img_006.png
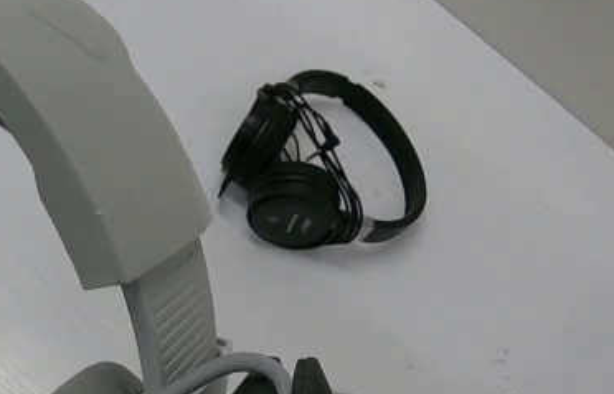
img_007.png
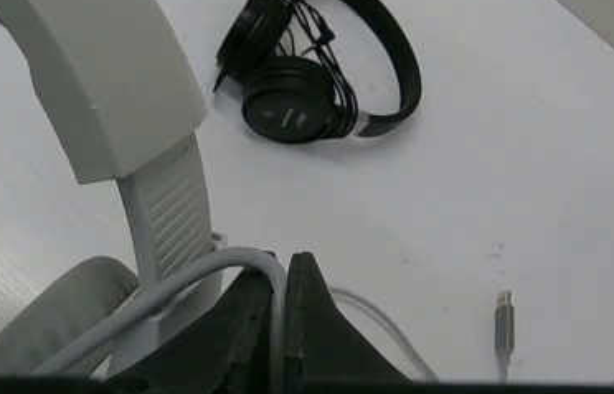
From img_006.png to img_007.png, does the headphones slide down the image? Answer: no
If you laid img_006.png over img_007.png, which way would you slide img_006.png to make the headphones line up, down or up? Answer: up
